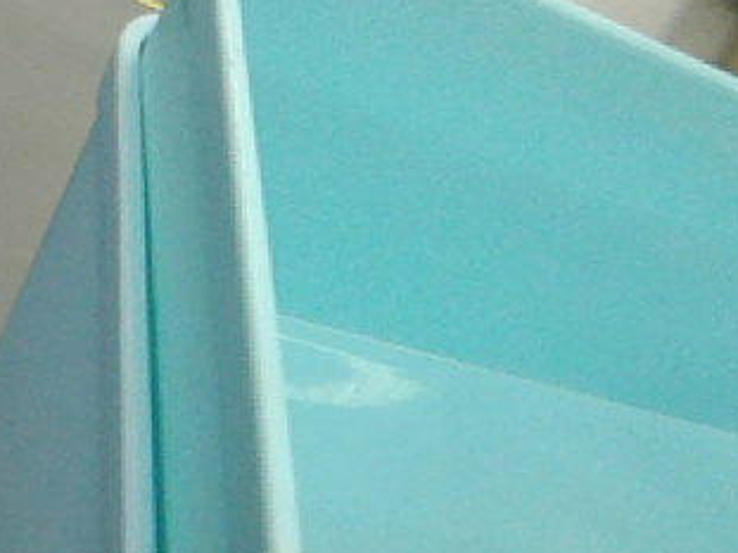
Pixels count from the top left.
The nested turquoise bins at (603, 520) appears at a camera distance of 30 cm.
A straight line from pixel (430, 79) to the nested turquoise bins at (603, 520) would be 12 cm long.
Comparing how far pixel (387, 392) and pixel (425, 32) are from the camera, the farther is pixel (387, 392).
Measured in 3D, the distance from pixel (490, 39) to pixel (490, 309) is 8 cm.
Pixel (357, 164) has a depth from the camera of 26 cm.
